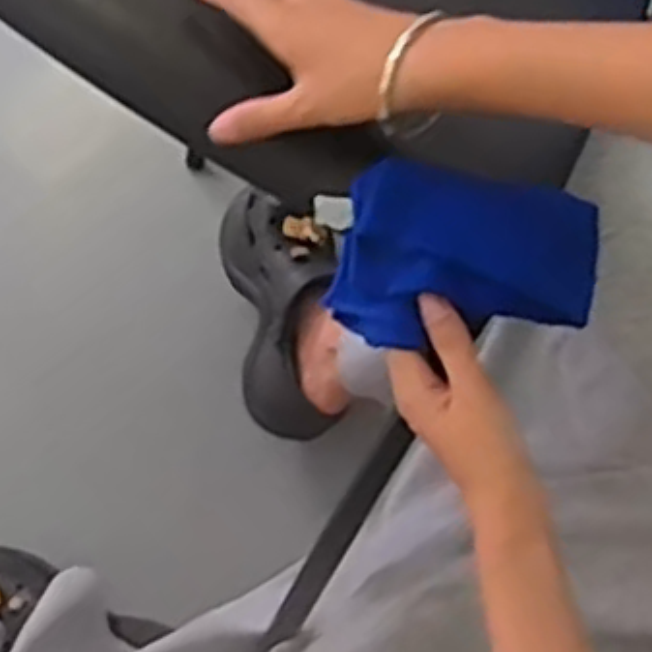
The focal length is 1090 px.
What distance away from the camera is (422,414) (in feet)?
1.83

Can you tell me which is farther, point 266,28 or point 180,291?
point 180,291

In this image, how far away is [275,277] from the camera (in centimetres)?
109.4

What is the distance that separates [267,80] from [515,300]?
0.19 m

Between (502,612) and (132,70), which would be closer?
(502,612)

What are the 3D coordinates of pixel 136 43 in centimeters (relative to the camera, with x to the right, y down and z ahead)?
(-10.9, -16.2, 62.3)

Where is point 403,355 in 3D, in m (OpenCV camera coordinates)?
(0.040, 0.015, 0.568)

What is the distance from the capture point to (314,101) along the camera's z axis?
0.54 m

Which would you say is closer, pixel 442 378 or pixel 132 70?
pixel 442 378

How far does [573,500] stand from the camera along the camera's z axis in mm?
663

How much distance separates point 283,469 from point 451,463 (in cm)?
65.1

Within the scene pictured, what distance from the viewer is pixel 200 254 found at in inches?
45.21

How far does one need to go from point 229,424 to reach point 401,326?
25.71 inches

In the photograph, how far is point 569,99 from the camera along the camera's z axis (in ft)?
1.54

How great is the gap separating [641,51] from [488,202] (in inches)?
5.15

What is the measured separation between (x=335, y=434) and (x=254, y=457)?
0.09 m

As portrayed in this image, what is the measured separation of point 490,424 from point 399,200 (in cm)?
12.2

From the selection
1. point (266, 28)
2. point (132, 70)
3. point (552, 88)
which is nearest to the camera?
point (552, 88)

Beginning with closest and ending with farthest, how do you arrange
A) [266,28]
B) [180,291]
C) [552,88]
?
[552,88]
[266,28]
[180,291]

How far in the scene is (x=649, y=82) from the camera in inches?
17.49

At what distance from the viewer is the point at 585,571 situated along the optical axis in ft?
2.13

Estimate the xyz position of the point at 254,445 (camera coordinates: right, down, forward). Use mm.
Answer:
(-78, 130, 1188)

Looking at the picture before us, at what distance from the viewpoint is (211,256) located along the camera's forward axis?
1147mm
